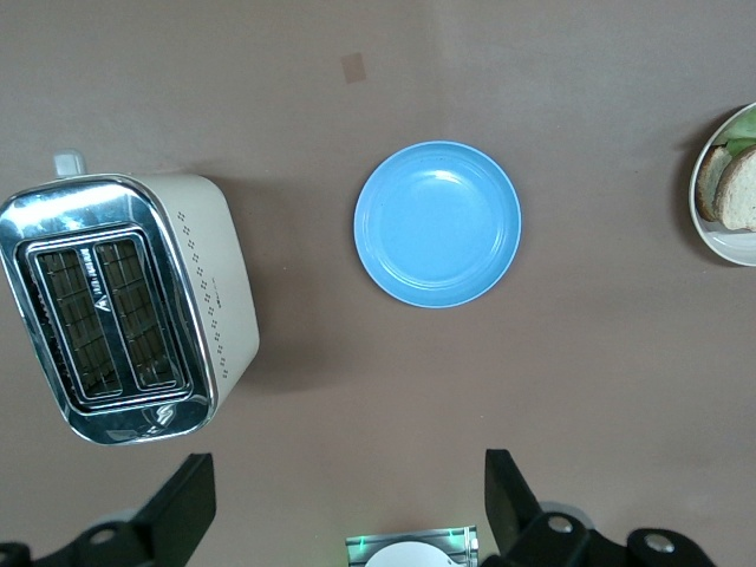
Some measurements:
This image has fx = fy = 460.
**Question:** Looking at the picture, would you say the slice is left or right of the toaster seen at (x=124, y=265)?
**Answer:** Right.

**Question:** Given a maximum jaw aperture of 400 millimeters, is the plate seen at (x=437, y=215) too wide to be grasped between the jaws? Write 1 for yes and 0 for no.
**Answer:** 0

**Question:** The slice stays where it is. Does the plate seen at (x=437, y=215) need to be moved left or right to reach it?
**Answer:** Right.

